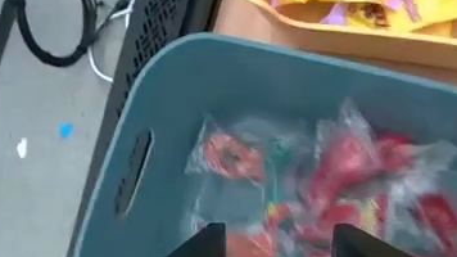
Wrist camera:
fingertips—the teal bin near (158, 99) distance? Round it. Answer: 12 cm away.
